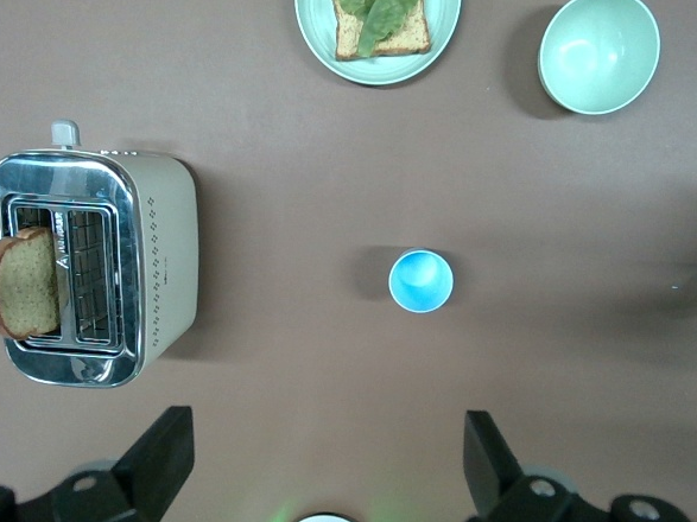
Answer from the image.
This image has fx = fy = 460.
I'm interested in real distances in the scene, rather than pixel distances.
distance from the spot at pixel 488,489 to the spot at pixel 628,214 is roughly 0.604 metres
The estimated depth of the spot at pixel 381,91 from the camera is 0.591 metres.
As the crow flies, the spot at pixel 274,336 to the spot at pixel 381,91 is 0.367 metres.
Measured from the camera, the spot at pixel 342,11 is 0.557 metres away.
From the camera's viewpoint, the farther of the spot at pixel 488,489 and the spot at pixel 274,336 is the spot at pixel 274,336.
